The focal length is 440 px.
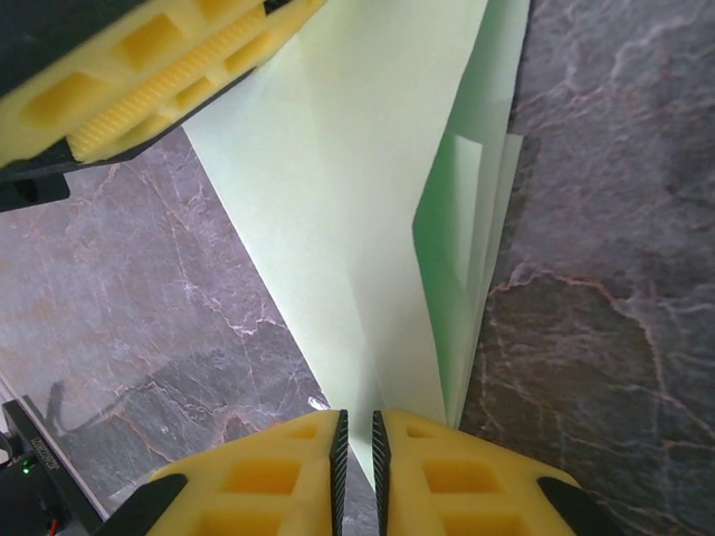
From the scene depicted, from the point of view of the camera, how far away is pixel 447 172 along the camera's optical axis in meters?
0.070

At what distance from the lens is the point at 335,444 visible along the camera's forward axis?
0.258ft

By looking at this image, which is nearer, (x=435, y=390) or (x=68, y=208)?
(x=435, y=390)

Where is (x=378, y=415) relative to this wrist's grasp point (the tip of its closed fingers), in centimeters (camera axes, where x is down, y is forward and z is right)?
(-0.5, -0.7, 0.3)

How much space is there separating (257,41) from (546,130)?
0.050 metres

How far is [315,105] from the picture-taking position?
0.274 ft

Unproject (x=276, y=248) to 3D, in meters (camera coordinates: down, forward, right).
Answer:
(-0.004, 0.102, -0.020)

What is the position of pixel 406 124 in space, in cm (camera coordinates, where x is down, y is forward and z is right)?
(-2.3, 7.2, 0.7)

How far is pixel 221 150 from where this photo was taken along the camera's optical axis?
10.6 centimetres

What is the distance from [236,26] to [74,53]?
0.027 m

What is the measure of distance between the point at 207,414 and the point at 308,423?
8.3 cm

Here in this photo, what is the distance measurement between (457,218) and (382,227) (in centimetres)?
1.5

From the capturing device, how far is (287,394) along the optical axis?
0.378 ft

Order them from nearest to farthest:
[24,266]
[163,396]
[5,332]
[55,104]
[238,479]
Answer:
[55,104] → [238,479] → [163,396] → [24,266] → [5,332]

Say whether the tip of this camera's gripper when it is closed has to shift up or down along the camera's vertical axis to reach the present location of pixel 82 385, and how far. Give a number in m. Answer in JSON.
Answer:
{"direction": "down", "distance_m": 0.033}

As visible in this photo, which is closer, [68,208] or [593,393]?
[593,393]

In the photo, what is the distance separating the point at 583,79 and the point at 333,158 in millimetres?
44

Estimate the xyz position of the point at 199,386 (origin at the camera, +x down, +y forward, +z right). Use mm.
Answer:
(42, 148, -55)

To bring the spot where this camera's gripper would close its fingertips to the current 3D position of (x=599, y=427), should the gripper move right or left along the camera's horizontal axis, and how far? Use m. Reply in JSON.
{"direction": "right", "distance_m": 0.035}

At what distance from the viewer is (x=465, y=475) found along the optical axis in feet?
0.231

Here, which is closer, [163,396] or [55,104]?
[55,104]

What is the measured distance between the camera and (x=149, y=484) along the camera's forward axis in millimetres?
62

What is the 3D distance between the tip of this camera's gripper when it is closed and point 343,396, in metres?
0.009

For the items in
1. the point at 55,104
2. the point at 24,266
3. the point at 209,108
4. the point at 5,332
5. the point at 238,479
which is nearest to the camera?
the point at 55,104

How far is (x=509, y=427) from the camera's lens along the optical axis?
0.075 meters

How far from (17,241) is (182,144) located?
21.1 centimetres

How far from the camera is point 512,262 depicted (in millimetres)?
67
